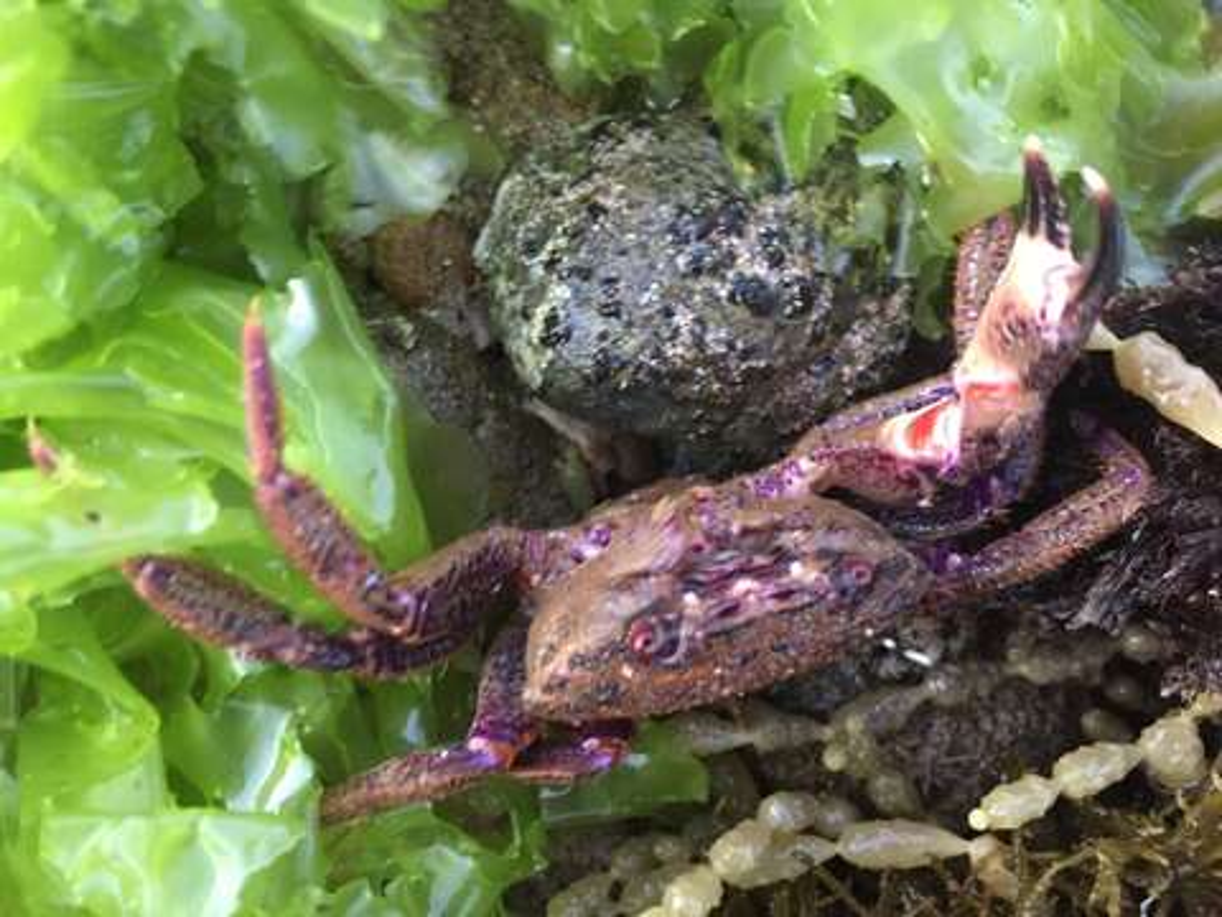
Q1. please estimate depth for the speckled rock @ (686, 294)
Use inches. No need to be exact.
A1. 11 inches

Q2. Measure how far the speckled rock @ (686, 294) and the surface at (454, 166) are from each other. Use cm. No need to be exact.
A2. 3 centimetres

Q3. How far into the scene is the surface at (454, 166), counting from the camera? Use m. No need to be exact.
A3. 0.28 metres

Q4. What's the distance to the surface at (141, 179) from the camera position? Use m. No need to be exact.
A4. 0.27 metres

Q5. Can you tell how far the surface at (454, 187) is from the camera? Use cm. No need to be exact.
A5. 28 centimetres

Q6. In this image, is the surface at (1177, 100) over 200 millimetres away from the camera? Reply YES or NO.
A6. YES

